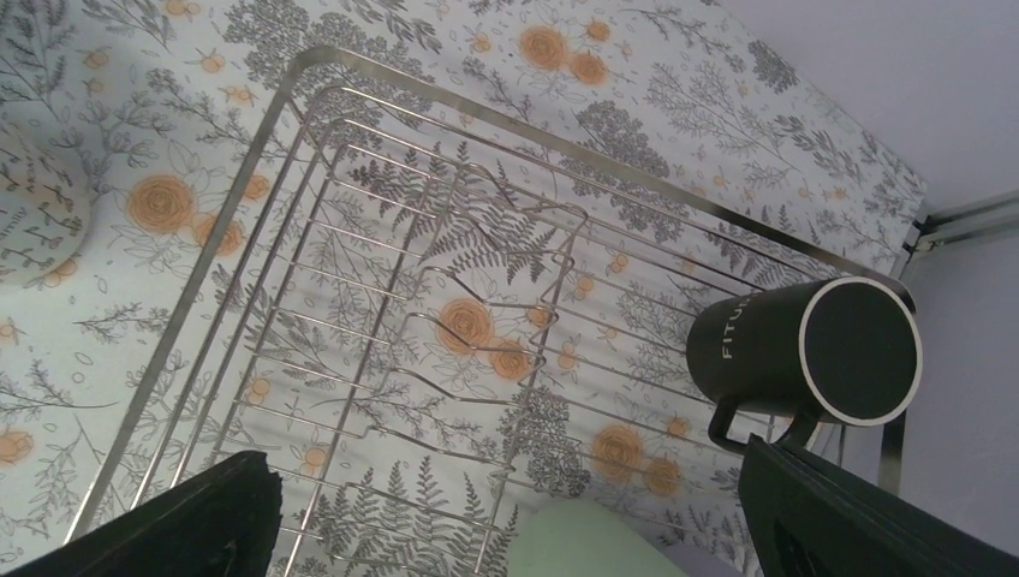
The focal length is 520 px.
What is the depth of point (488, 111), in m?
0.283
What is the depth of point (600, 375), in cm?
38.8
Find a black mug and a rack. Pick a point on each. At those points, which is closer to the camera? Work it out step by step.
Black mug: at (804, 351), depth ≈ 27.2 cm
Rack: at (418, 253), depth ≈ 37.0 cm
Compare the depths: 27.2 < 37.0
Closer: black mug
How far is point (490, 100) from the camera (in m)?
0.403
